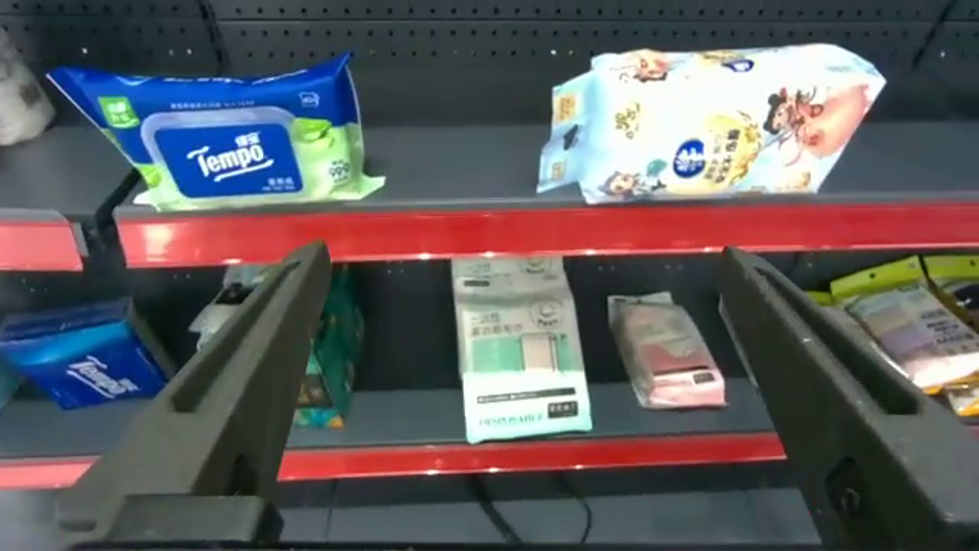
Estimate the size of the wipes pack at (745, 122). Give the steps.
Physical size ≈ 23.3 cm
Endpoints: (552, 129), (862, 118)
Size in pixels = √((862 − 552)² + (129 − 118)²) = 310 px
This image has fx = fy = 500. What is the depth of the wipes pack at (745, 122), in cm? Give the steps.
Depth = focal length × physical size / size in pixels = 500 × 23.3 / 310 = 37.6 cm
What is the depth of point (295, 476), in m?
0.690
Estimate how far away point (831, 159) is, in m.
0.391
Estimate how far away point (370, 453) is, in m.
0.680
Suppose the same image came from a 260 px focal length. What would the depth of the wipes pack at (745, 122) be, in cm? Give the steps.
Depth = focal length × physical size / size in pixels = 260 × 23.3 / 310 = 19.5 cm
